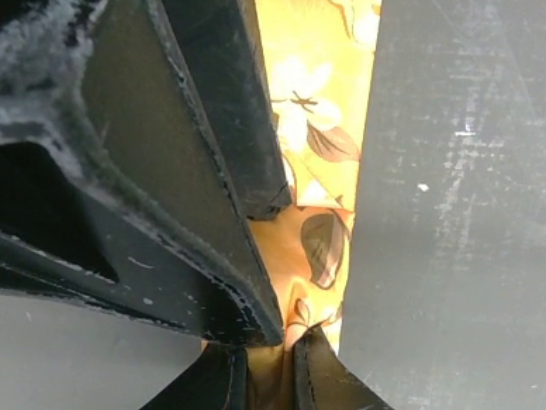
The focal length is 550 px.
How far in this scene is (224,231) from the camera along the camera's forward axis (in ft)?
0.26

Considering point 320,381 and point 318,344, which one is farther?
point 318,344

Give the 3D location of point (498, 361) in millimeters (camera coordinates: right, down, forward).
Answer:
(62, 43, 147)

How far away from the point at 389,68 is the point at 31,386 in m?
0.14

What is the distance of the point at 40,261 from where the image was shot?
0.08m

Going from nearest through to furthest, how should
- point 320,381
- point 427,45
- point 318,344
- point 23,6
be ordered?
point 23,6
point 320,381
point 318,344
point 427,45

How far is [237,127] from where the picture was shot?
111 mm

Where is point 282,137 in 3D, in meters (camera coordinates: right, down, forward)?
(0.002, -0.016, 0.135)

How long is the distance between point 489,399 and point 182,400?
0.10 metres

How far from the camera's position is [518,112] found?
137 millimetres

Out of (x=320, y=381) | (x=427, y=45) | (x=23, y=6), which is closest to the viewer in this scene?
(x=23, y=6)

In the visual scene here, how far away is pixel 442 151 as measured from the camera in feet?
0.46

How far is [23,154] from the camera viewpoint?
0.07 meters

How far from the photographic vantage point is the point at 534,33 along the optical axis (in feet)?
0.44

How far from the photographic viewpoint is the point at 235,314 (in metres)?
0.10

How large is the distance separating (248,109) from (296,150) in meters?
0.03

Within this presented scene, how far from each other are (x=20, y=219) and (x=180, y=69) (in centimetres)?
3.0

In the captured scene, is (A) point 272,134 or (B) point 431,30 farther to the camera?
(B) point 431,30

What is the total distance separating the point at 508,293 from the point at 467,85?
0.181ft

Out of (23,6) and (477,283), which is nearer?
(23,6)

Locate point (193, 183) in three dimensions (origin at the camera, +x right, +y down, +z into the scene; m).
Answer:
(-0.010, -0.002, 0.067)

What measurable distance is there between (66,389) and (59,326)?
21 mm

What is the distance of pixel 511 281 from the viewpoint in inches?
5.65
